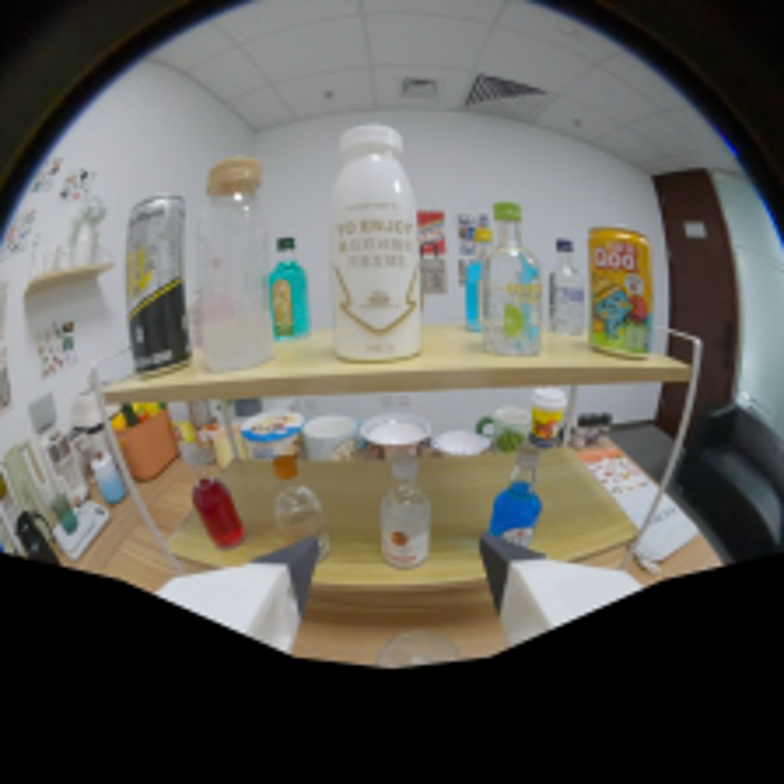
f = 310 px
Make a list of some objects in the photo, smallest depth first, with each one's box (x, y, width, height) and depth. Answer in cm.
- frosted bottle: [332, 126, 88, 234]; 15.1 cm
- yellow drink can: [588, 228, 66, 129]; 15.6 cm
- black drink can: [126, 196, 66, 178]; 16.1 cm
- frosted bottle: [196, 158, 77, 213]; 16.1 cm
- clear glass bottle: [483, 203, 59, 154]; 16.1 cm
- clear glass bottle: [382, 455, 48, 112]; 20.4 cm
- blue liquid bottle: [490, 444, 52, 102]; 20.5 cm
- clear glass bottle: [273, 455, 56, 105]; 21.0 cm
- red liquid bottle: [192, 476, 53, 70]; 21.8 cm
- clear glass bottle: [550, 238, 34, 98]; 24.2 cm
- clear glass bottle: [466, 228, 28, 104]; 24.6 cm
- clear glass bottle: [270, 238, 42, 102]; 25.6 cm
- orange basket: [116, 410, 62, 70]; 55.6 cm
- white mug: [301, 416, 56, 46]; 59.4 cm
- white bowl: [360, 413, 70, 35]; 67.6 cm
- white bowl: [434, 430, 56, 25]; 68.0 cm

